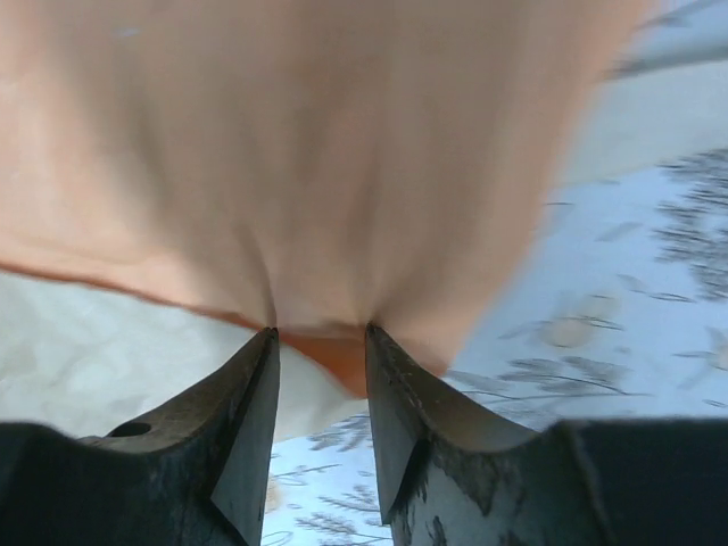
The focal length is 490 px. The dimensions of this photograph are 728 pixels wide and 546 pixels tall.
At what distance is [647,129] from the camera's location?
0.121 meters

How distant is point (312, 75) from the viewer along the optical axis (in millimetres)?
112

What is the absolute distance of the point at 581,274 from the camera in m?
0.140

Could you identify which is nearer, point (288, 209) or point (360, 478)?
point (288, 209)

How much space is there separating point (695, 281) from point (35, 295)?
0.626 feet

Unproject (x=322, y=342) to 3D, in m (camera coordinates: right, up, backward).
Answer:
(-0.013, -0.021, -0.150)

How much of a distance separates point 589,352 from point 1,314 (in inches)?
7.25

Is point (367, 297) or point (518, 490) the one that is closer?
point (518, 490)

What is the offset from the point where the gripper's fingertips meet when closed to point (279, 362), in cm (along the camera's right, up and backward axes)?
(-1.2, -0.6, 0.4)

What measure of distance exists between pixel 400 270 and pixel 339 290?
19 millimetres

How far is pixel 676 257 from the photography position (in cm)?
13.6

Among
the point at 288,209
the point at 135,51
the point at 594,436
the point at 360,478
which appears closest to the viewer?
the point at 594,436

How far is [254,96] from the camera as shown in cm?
11.4

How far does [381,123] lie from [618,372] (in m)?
0.105

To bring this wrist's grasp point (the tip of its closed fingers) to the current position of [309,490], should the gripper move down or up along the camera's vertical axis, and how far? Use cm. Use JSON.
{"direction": "down", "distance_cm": 6.7}

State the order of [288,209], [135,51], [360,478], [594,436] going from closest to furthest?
[594,436] → [135,51] → [288,209] → [360,478]

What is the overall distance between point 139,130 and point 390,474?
97 mm

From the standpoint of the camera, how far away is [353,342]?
0.150 m

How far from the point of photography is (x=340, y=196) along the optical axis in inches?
5.00

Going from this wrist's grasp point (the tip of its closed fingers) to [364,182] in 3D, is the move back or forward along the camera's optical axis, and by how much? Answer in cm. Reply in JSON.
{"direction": "back", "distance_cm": 2.4}

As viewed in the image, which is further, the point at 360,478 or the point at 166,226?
the point at 360,478

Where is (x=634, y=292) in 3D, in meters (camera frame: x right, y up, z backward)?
(0.074, -0.006, -0.142)

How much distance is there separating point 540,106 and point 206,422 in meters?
0.100

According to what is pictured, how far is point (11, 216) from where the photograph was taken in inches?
4.90

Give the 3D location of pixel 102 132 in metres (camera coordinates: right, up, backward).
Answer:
(-0.063, 0.034, -0.114)

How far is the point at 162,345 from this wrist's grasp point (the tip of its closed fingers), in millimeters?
52

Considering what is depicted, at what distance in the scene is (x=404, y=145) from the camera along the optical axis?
0.392ft
